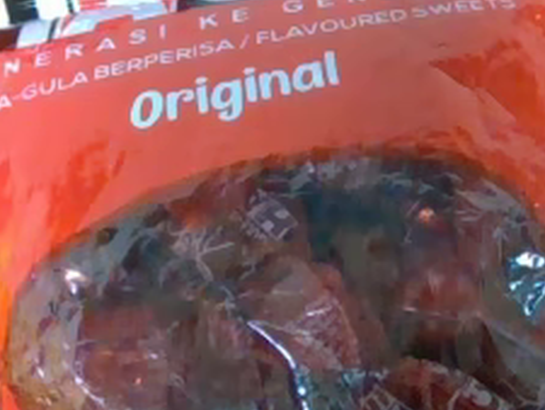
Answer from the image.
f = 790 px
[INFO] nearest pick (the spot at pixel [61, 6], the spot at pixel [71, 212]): The spot at pixel [71, 212].
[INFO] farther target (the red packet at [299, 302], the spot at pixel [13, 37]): The spot at pixel [13, 37].
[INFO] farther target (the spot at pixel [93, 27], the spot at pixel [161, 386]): The spot at pixel [93, 27].
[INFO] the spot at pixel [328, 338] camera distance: 10.2 cm.
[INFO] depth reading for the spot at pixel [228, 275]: 10.9 cm.
